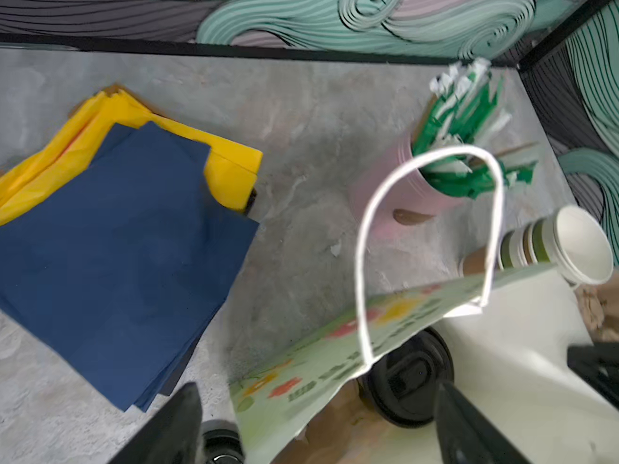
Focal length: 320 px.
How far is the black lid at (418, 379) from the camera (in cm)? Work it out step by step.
Real size ≈ 8.4 cm
Opposite edges: (378, 411), (450, 355)
Apparent size = sqrt((450 - 378)^2 + (411 - 355)^2) = 91 px
Depth = focal length * real size / apparent size = 320 * 8.4 / 91 = 29.5 cm
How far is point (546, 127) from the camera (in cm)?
76.9
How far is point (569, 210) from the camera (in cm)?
38.5
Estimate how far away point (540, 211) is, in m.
0.621
